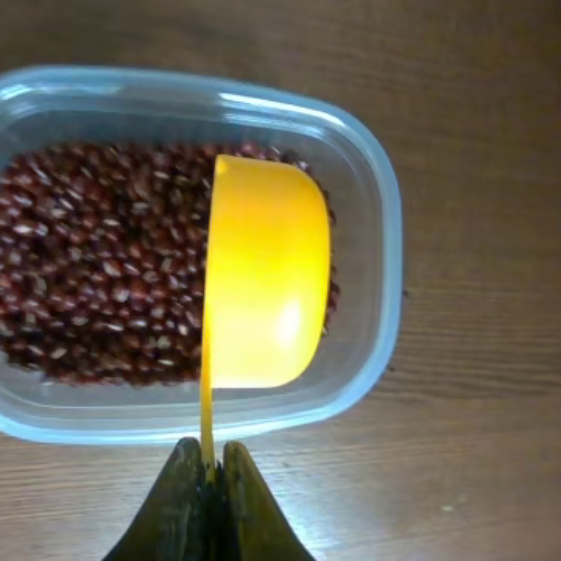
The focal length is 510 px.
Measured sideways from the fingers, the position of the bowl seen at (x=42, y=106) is 2.1 inches to the left.
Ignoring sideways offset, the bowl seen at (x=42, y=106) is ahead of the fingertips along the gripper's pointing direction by 3.6 inches.
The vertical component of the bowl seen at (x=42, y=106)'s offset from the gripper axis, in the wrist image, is 2.2 inches up.
